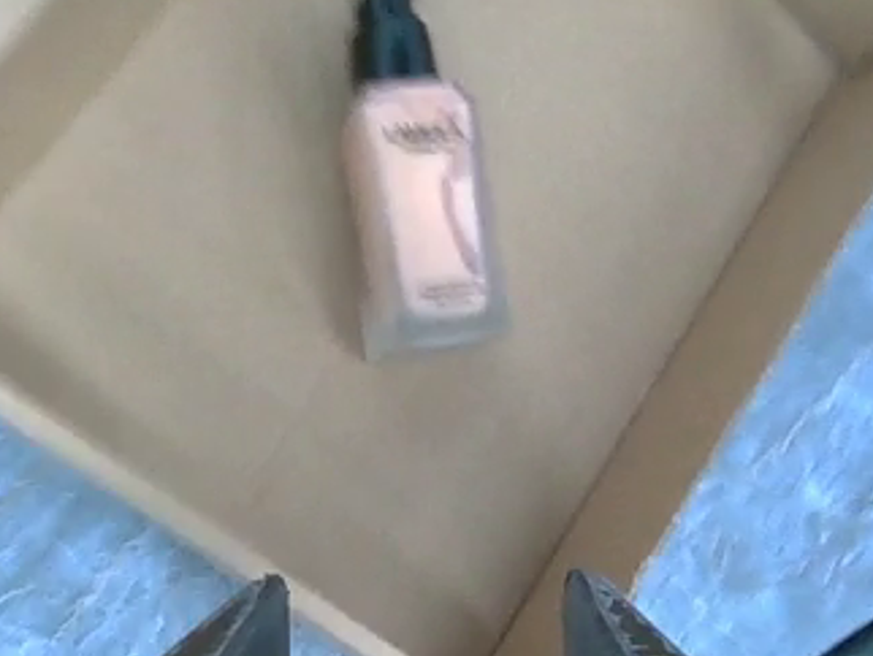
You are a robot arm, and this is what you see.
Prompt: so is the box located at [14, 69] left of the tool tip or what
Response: yes

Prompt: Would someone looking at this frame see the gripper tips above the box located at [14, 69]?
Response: no

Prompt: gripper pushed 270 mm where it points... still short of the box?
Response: no

